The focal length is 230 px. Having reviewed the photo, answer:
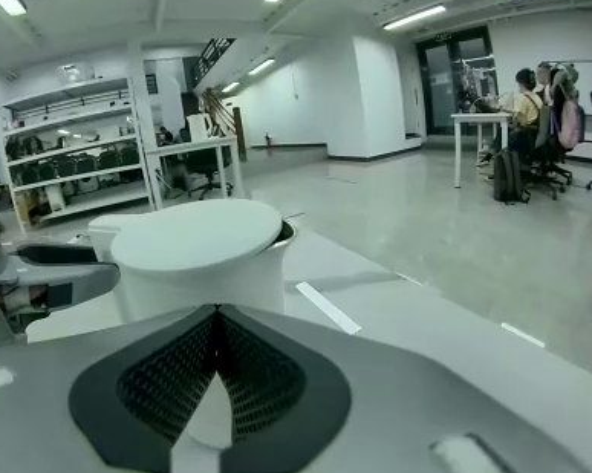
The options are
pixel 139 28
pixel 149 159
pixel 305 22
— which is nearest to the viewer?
pixel 149 159

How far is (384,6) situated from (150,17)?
13.472 feet

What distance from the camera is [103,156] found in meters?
2.285

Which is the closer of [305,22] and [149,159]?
[149,159]

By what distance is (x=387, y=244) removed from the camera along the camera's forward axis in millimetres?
1572

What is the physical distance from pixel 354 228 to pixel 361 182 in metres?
1.370

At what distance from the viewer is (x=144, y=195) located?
8.753 feet

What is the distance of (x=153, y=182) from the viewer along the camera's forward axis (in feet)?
5.151

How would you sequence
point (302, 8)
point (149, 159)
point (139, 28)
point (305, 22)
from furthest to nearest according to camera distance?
point (305, 22) → point (302, 8) → point (139, 28) → point (149, 159)

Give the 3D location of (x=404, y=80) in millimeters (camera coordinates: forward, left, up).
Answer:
(4575, -2651, 3287)

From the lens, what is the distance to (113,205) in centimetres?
260.4

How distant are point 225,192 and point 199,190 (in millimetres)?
901

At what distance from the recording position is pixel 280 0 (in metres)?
2.573

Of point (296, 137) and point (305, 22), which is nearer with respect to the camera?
point (305, 22)

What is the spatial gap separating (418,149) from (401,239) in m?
4.719

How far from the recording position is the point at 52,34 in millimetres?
1270

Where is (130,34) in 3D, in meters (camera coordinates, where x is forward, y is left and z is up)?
(2.038, 2.262, 3.011)

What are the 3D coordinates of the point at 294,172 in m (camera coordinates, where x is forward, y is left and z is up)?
(3.947, -0.002, 1.089)

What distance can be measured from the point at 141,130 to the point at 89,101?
1.093m

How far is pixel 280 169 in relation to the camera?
4.386 metres

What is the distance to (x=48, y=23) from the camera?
1043mm

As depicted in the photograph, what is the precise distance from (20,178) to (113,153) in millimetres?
1454

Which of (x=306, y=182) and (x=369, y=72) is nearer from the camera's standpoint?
(x=306, y=182)
